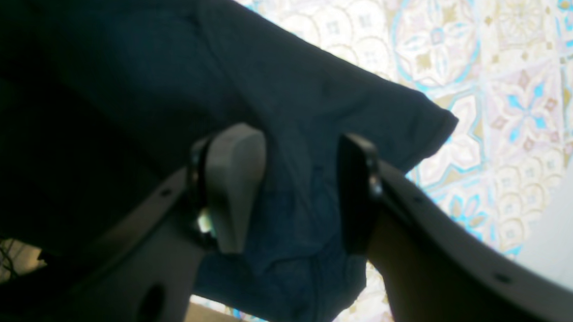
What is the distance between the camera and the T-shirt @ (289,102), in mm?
209
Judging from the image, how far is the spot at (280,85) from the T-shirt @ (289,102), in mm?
14
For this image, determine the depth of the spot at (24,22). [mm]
162
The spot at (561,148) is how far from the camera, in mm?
296
